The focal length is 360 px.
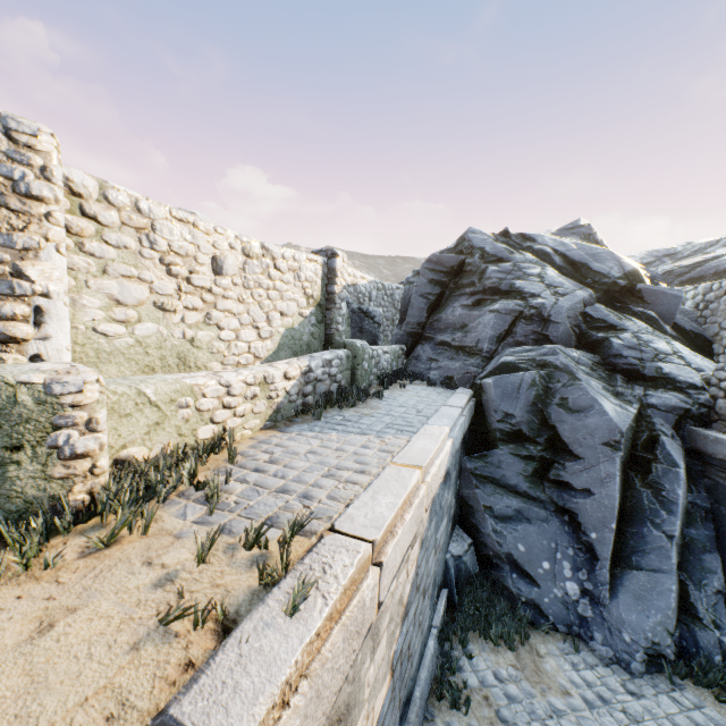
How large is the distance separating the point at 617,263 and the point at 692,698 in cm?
898

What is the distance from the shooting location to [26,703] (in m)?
1.53

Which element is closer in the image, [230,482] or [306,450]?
[230,482]

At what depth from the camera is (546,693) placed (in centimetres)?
498

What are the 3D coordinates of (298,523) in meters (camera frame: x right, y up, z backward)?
(-0.44, -1.11, -2.51)

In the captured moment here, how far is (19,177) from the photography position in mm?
3031

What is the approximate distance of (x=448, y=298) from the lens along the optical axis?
1116cm

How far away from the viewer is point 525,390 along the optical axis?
7.26 m

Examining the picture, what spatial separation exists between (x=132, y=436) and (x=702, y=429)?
8.91 meters

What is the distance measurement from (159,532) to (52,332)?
210 centimetres

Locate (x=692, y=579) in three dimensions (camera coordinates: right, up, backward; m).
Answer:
(5.37, -3.52, -5.91)

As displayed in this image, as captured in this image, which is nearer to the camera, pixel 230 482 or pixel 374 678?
pixel 374 678

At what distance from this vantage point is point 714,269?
13711 mm

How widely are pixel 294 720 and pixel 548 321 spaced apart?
8443 mm

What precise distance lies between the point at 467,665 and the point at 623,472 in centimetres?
421

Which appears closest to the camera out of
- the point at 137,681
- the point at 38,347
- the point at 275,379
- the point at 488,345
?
the point at 137,681

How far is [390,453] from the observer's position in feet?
15.2

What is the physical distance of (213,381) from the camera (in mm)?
4340

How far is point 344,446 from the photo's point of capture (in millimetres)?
4785

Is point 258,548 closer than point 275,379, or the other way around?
point 258,548

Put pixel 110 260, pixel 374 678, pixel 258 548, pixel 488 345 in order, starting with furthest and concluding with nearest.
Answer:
pixel 488 345, pixel 110 260, pixel 374 678, pixel 258 548

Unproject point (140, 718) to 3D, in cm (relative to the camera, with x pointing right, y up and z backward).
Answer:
(-92, -147, -150)

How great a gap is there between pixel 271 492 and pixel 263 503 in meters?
0.20
